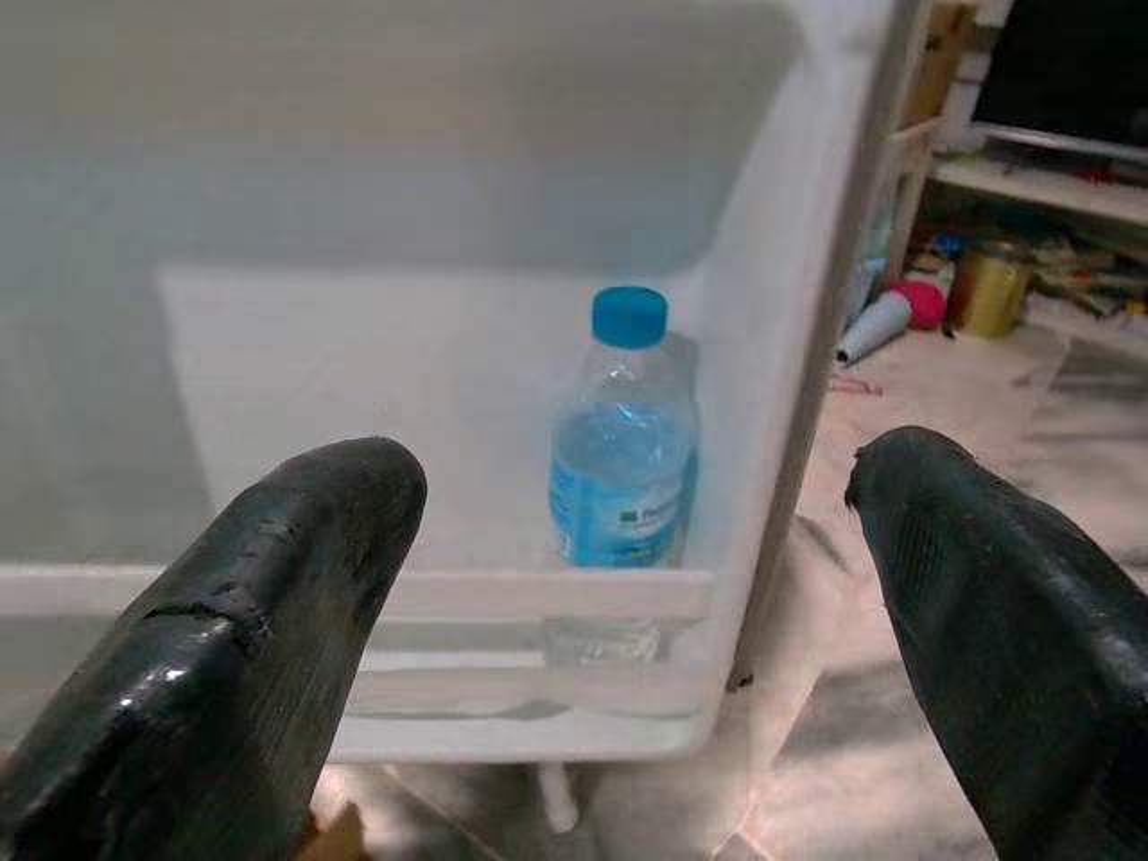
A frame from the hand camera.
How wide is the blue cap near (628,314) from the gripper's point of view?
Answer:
2.9 centimeters
